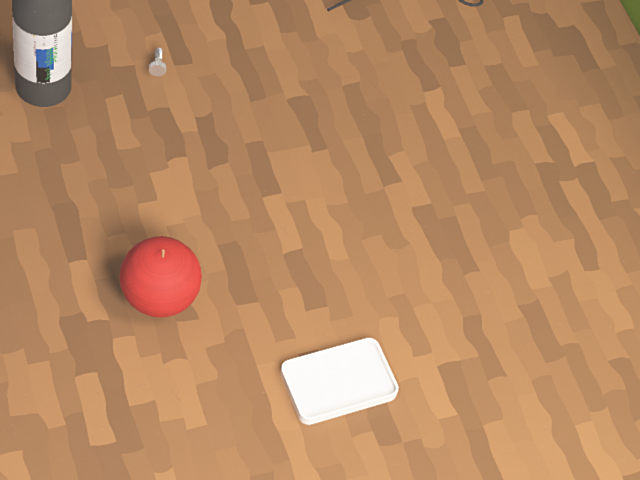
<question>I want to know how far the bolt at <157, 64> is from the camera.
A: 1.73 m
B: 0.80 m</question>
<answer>A</answer>
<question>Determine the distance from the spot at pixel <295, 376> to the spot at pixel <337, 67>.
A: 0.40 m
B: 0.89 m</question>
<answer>A</answer>
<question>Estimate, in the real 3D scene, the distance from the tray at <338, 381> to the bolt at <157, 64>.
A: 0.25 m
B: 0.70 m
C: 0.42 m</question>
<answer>C</answer>
